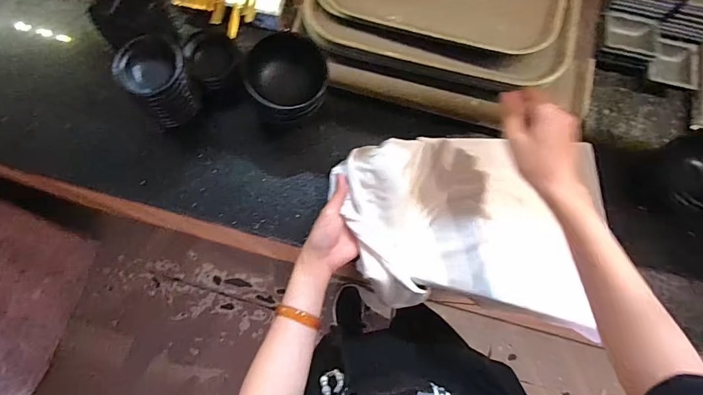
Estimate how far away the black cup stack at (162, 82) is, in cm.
54.5
